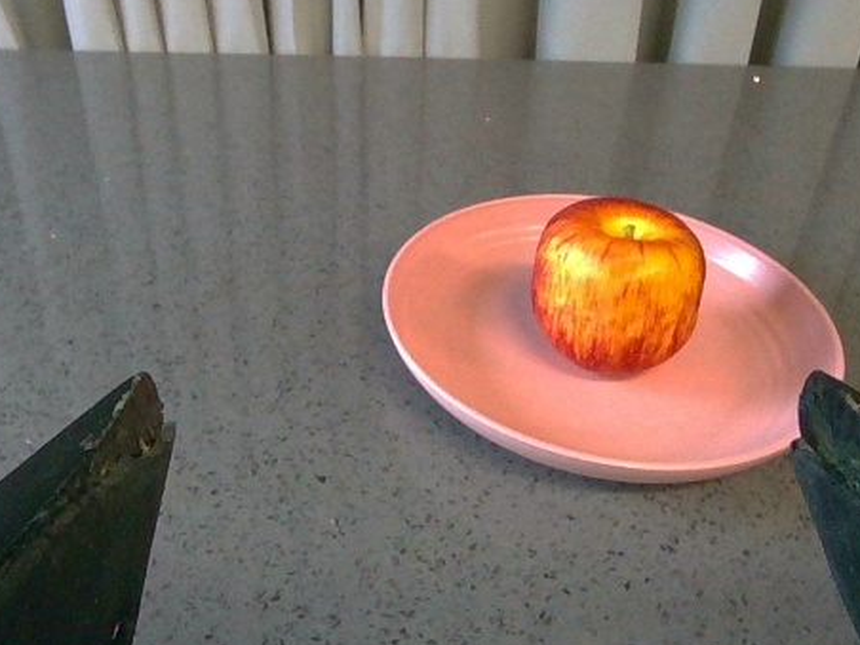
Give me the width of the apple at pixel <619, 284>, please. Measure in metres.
0.068 metres

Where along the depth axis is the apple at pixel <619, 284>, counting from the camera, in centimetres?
29.0 centimetres

